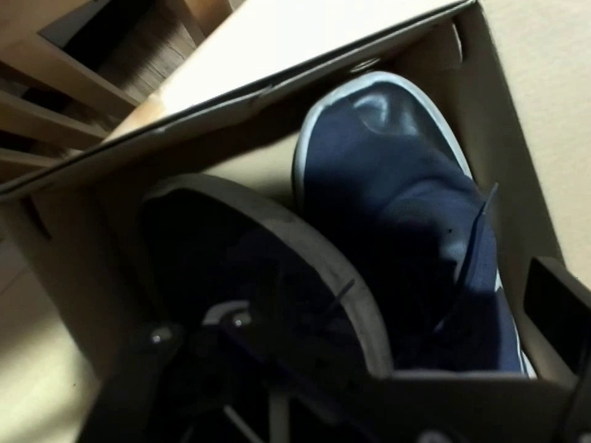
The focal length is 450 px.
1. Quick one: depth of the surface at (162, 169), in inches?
12.1 inches or so.
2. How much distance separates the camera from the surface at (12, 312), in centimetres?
About 31.2 centimetres from the camera.
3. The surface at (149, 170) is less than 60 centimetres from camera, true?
Yes.
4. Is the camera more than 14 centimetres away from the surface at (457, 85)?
Yes.
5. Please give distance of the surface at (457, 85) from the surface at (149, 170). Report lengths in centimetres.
Approximately 20.2 centimetres.
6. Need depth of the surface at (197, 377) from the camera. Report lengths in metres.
Estimated at 0.112 metres.
